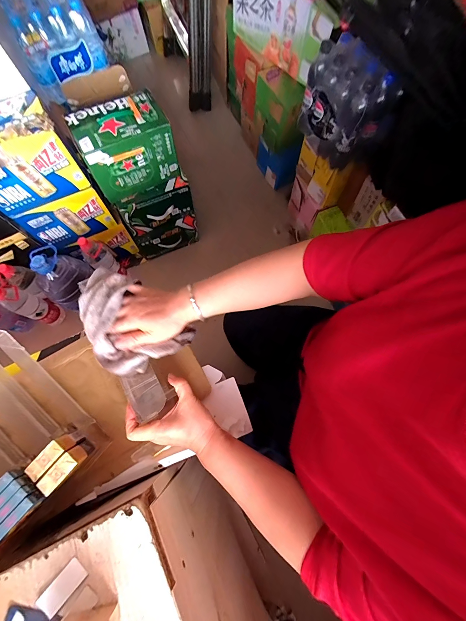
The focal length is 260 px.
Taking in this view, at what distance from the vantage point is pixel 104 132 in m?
0.77

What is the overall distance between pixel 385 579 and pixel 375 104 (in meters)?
0.99

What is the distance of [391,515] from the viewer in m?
0.21

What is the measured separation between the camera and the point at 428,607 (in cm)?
17.1

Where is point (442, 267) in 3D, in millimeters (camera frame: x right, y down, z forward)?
(169, -35, 212)

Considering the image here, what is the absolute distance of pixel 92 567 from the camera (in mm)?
298

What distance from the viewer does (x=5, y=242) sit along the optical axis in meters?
0.90

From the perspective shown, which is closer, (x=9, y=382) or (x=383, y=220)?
(x=9, y=382)

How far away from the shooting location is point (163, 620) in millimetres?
283

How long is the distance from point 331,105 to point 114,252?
0.97m

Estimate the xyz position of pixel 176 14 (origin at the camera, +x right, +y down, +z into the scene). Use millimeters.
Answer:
(-334, -1758, 1555)

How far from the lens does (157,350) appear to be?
15.92 inches

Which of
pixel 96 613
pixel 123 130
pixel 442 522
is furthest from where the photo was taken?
pixel 123 130

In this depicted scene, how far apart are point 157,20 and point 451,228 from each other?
2.38 m

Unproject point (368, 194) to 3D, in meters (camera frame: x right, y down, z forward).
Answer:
(0.461, -0.396, 0.891)

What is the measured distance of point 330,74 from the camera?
71.8cm

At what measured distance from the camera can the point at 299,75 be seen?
38.01 inches

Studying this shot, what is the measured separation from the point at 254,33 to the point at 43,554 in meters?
1.58

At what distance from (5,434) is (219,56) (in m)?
1.97

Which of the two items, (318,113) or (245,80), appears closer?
(318,113)

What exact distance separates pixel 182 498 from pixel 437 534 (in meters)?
0.38

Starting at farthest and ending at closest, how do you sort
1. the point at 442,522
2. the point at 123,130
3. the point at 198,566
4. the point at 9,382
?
the point at 123,130 > the point at 9,382 > the point at 198,566 > the point at 442,522

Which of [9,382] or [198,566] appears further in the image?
[9,382]
